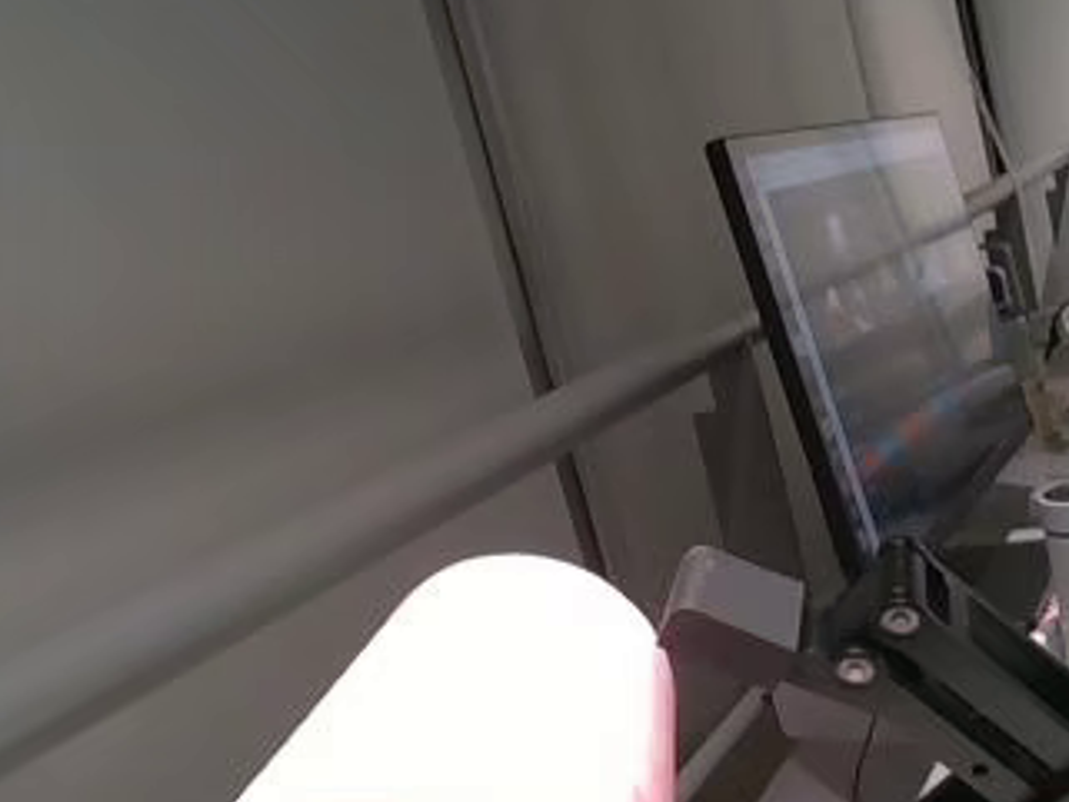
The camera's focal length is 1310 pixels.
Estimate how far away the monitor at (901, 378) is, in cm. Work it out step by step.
Actual size: about 36.8 cm
Edge pixels: (820, 128), (951, 533)
Apparent size = sqrt((951 - 820)^2 + (533 - 128)^2) = 426 px
Distance from the camera = focal length * actual size / apparent size = 1310 * 36.8 / 426 = 113.2 cm
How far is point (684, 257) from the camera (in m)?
1.682
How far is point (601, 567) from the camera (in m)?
1.416
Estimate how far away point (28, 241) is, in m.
0.839
